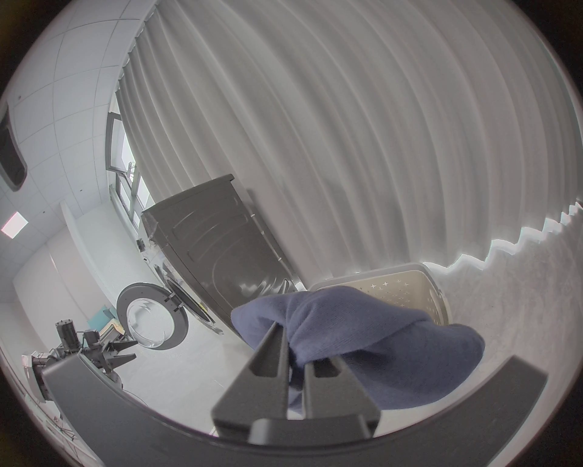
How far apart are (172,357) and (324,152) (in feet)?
6.045

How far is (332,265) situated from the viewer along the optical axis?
850mm

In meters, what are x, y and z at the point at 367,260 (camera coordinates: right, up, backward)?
(0.400, -0.149, -0.787)

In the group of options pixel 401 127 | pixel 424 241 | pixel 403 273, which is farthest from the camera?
pixel 424 241

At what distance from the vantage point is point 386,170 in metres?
0.505

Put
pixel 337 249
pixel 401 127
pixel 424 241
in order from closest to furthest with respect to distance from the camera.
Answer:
pixel 401 127 → pixel 424 241 → pixel 337 249

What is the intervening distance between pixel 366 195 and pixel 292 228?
16.96 inches

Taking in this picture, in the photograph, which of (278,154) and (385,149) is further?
(278,154)

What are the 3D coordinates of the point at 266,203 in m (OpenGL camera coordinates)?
(-0.138, 0.155, -0.821)

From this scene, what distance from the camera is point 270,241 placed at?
0.761 metres

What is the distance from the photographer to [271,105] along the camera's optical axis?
0.590 m

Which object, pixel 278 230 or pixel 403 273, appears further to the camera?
pixel 278 230

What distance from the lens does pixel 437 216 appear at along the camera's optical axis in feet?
1.687

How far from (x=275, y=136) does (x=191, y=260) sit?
59.5 centimetres

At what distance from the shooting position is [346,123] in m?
0.519

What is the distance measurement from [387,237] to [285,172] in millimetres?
550

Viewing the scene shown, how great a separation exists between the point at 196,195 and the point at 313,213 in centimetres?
51.1

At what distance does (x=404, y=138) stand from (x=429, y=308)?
57.1cm

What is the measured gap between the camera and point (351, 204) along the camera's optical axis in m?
0.619

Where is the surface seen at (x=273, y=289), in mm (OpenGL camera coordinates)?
(-83, -259, -684)

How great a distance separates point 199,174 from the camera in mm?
894

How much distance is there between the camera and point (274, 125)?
61.5cm
